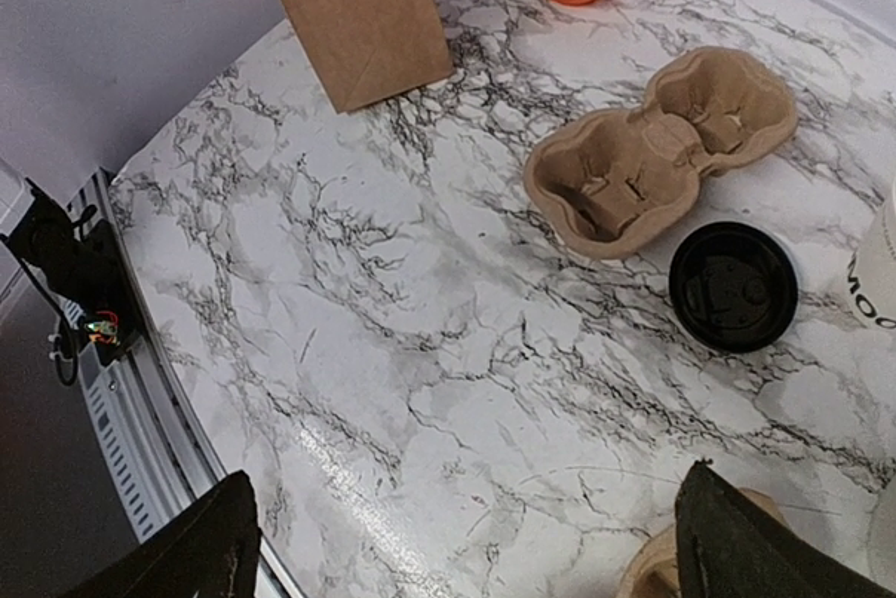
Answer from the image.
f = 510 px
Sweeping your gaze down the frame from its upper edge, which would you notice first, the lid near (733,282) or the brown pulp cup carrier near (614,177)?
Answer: The brown pulp cup carrier
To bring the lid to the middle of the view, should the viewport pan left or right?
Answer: Right
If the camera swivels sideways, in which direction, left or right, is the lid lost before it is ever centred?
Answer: Left
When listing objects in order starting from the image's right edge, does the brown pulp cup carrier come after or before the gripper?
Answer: Before
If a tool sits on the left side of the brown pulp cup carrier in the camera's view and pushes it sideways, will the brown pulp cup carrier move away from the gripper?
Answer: Yes
